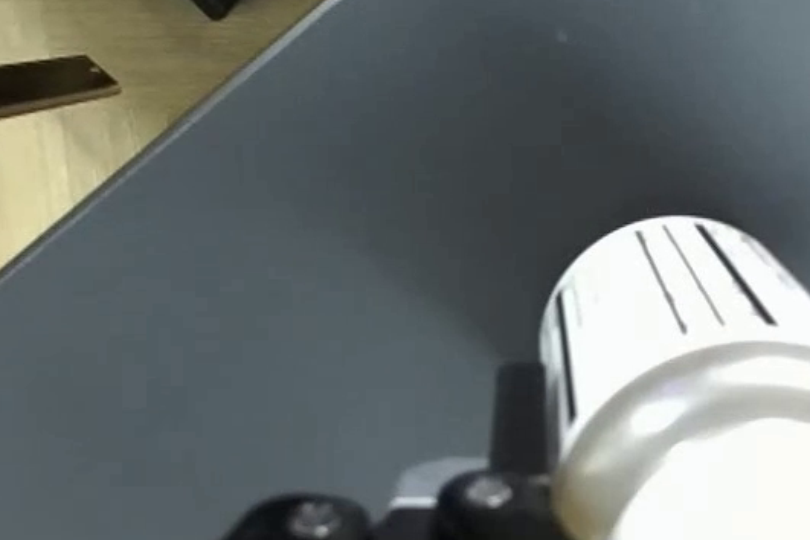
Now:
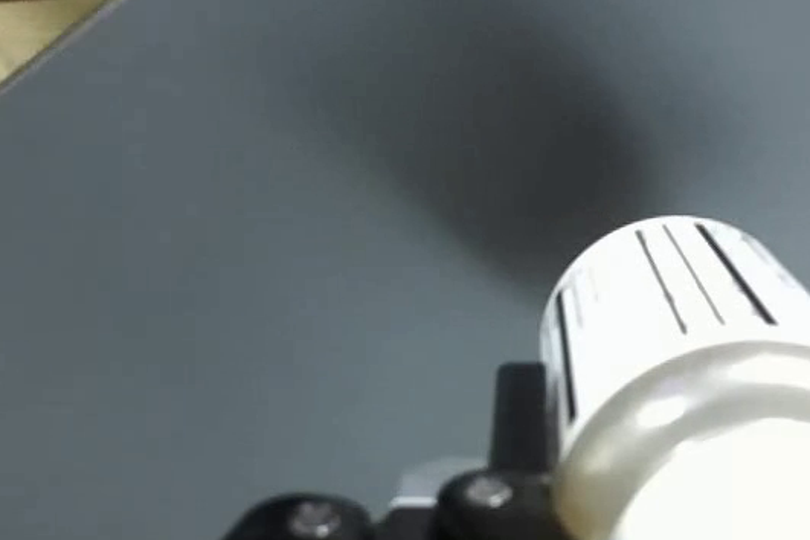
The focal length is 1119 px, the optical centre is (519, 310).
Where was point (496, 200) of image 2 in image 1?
hidden
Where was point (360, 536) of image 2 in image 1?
on the gripper
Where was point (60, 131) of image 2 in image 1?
[108, 293]
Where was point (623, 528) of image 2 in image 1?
moved
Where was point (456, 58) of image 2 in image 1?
[575, 189]
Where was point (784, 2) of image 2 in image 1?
out of view
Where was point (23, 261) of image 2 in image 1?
[70, 442]
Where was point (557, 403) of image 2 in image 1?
on the gripper
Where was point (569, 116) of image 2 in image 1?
hidden
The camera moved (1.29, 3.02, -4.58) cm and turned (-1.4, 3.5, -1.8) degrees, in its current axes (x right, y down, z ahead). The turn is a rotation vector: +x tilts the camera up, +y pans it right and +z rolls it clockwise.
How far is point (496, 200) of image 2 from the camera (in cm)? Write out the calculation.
In image 1: hidden, so can't triangulate
Estimated depth ~ 26.8 cm
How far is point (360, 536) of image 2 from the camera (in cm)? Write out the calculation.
In image 1: it moves with the camera, so can't triangulate
Estimated depth ~ 11.5 cm
